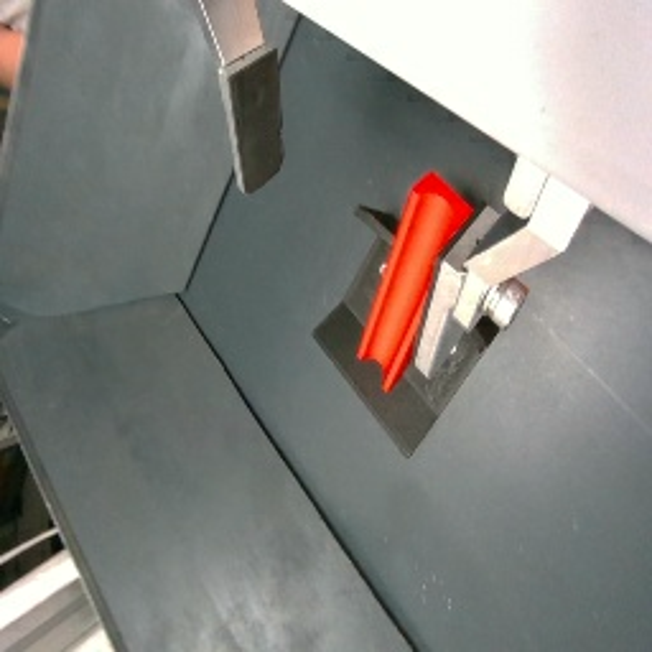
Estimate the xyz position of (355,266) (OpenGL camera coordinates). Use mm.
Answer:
(35, 43, -383)

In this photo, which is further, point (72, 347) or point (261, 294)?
point (72, 347)

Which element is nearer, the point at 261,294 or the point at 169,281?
the point at 261,294

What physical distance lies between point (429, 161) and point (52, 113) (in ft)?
1.229

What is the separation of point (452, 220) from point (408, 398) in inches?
5.86

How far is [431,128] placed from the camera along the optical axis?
33.8 centimetres

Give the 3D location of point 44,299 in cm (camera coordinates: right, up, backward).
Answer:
(-33.8, 2.5, -48.5)

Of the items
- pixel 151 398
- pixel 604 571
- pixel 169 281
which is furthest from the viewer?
pixel 169 281

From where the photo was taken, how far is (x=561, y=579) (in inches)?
12.44

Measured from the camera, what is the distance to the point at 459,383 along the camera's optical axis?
0.336 metres

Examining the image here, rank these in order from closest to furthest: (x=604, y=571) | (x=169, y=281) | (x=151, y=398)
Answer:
(x=604, y=571) → (x=151, y=398) → (x=169, y=281)

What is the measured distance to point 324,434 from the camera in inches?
16.37

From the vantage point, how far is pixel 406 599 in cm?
38.6

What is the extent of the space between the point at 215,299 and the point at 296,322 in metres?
0.118

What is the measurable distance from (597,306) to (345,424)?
22.8cm

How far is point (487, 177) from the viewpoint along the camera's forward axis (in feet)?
1.046

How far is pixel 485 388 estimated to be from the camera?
0.333 metres

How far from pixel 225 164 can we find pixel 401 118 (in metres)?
0.194

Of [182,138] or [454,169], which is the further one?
[182,138]

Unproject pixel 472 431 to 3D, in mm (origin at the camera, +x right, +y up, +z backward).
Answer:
(133, -69, -342)

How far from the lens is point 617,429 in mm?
290

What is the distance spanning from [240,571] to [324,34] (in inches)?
15.88

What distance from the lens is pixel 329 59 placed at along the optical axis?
1.239ft
